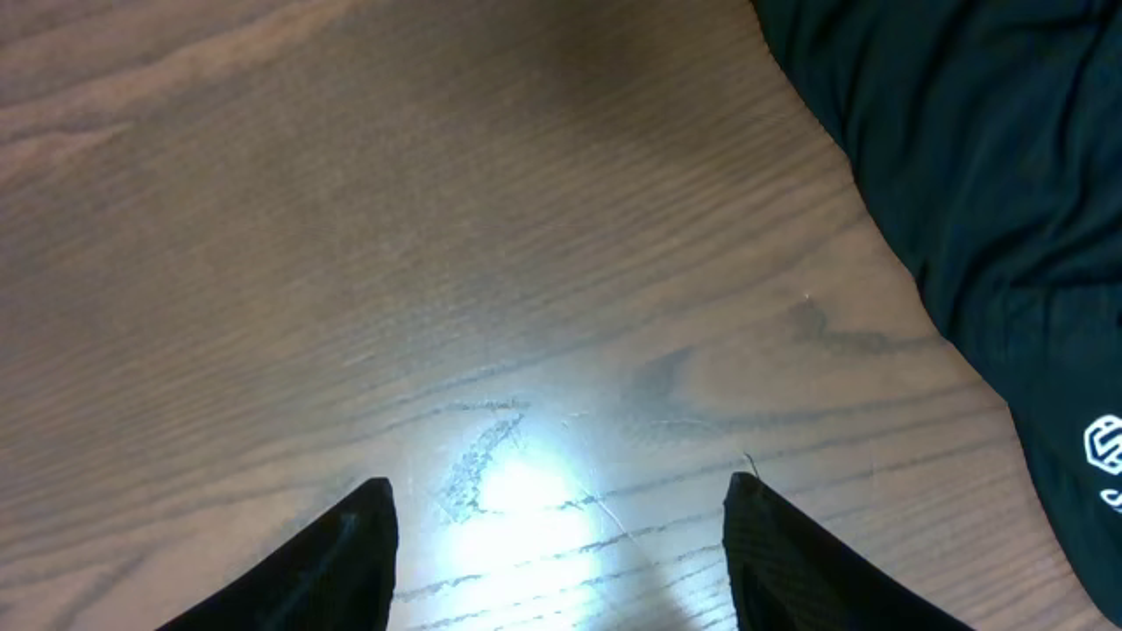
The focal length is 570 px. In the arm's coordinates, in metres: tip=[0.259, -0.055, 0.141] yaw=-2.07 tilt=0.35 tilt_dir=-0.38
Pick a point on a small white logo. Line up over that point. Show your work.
Small white logo: pixel (1105, 432)
Spot straight below the gripper: (573, 363)
Offset right in the image ≈ 0.215 m
Offset up in the image ≈ -0.024 m
Image right, in the arm's axes = (cos(yaw), sin(yaw)) = (cos(-2.07), sin(-2.07)) = (-0.479, -0.878)
Image up, in the arm's axes = (-sin(yaw), cos(yaw)) = (0.878, -0.479)
Move = offset right × image right + offset up × image up = 0.215 × (-0.479, -0.878) + (-0.024) × (0.878, -0.479) = (-0.124, -0.177) m
Goal = tip + move = (0.259, -0.055) + (-0.124, -0.177) = (0.135, -0.232) m
Distance to move = √((-0.124)² + (-0.177)²) = 0.216 m
Lined up before moving (within 0.02 m)? 0.216 ≥ 0.02, so no
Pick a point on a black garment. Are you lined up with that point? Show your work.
Black garment: pixel (959, 90)
Spot straight below the gripper: (573, 363)
Offset right in the image ≈ 0.151 m
Offset up in the image ≈ 0.112 m
Image right, in the arm's axes = (cos(yaw), sin(yaw)) = (cos(-2.07), sin(-2.07)) = (-0.479, -0.878)
Image up, in the arm's axes = (-sin(yaw), cos(yaw)) = (0.878, -0.479)
Move = offset right × image right + offset up × image up = 0.151 × (-0.479, -0.878) + 0.112 × (0.878, -0.479) = (0.026, -0.186) m
Goal = tip + move = (0.259, -0.055) + (0.026, -0.186) = (0.285, -0.241) m
Distance to move = √(0.026² + (-0.186)²) = 0.188 m
Lined up (within 0.02 m)? 0.188 ≥ 0.02, so no
